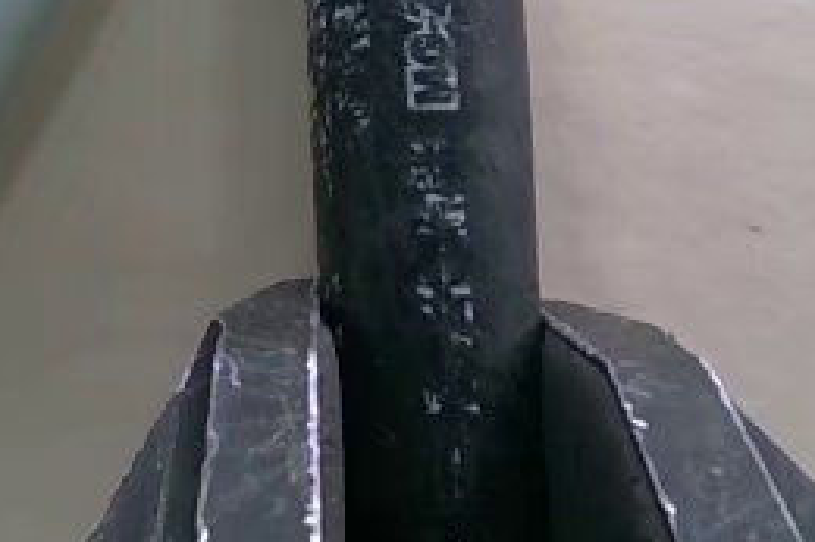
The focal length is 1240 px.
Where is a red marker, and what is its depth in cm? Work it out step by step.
Pixel: (402, 167)
Edges: (320, 290), (536, 277)
Size in pixels = √((536 − 320)² + (290 − 277)²) = 216 px
Actual size ≈ 1.6 cm
Distance = focal length × actual size ÷ size in pixels = 1240 × 1.6 ÷ 216 = 9.2 cm
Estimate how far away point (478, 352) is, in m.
0.088
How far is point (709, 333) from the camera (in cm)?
10.7
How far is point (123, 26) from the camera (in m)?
0.115
